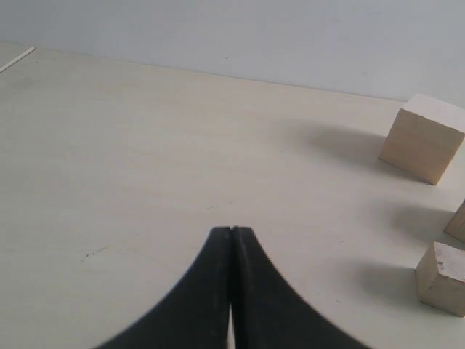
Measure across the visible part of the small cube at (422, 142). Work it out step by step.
True span ≈ 9.9 cm
Endpoints: (409, 171), (442, 101)
Apparent span = √((442 - 409)² + (171 - 101)²) = 77 px
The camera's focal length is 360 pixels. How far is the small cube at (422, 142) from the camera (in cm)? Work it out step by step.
Depth = focal length · true span / apparent span = 360 · 9.9 / 77 = 46.3 cm
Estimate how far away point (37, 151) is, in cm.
42.9
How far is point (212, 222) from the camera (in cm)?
36.7
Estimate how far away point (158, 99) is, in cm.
57.0
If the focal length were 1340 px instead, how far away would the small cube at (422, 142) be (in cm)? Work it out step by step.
Depth = focal length · true span / apparent span = 1340 · 9.9 / 77 = 172.3 cm
